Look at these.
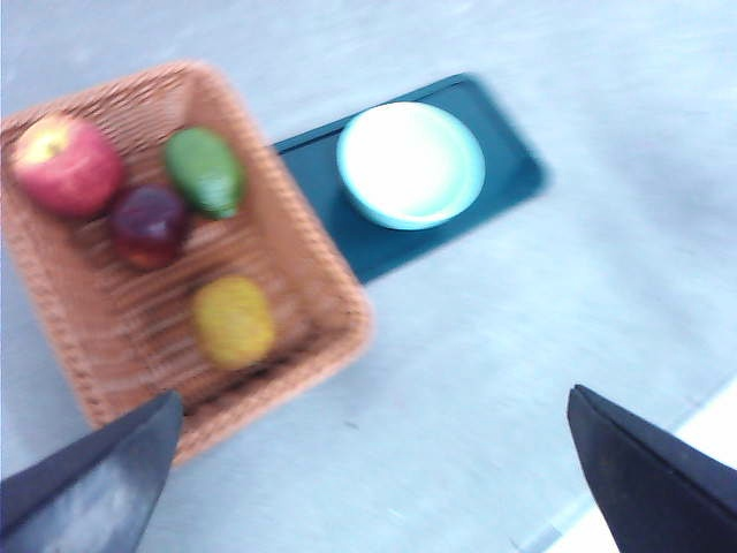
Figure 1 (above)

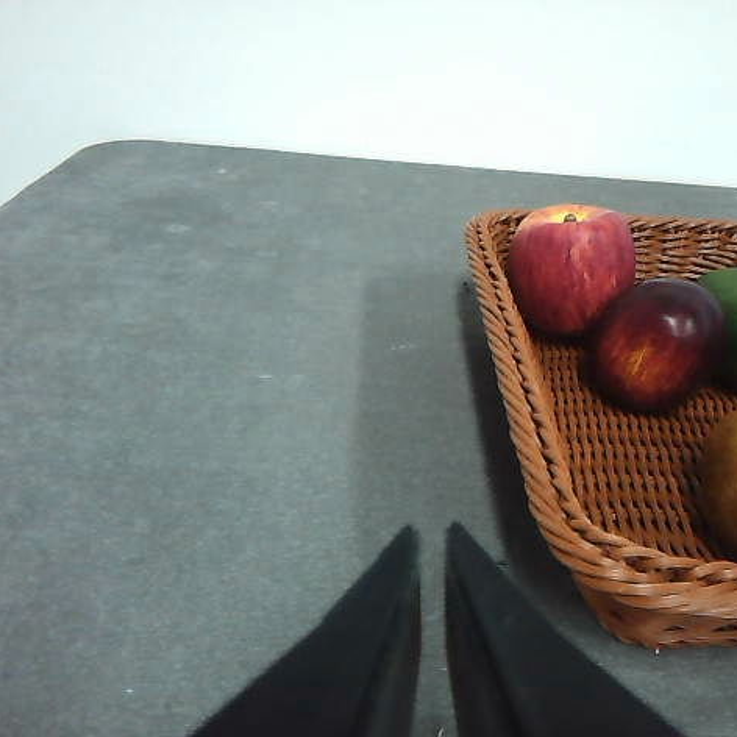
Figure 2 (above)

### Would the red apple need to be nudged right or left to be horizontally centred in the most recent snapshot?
left

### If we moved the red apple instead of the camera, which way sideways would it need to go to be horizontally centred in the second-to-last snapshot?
right

